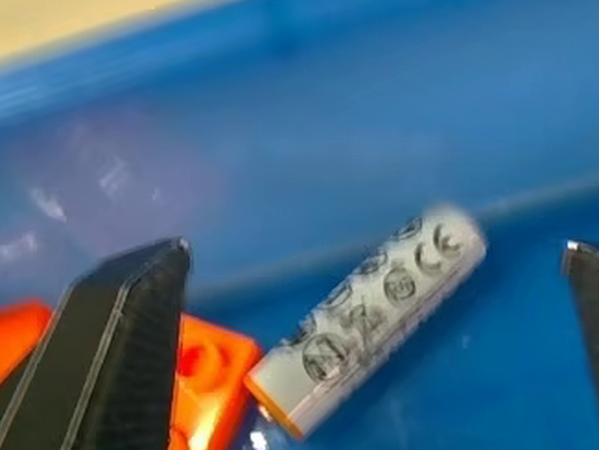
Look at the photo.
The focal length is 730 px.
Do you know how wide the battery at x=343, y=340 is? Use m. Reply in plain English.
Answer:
The battery at x=343, y=340 is approximately 0.016 m in width.
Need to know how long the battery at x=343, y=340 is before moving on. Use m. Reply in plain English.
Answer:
The physical length of the battery at x=343, y=340 comes to roughly 0.054 m.
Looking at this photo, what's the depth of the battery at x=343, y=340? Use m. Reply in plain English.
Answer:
The z-distance from the camera to the battery at x=343, y=340 is 0.134 m.
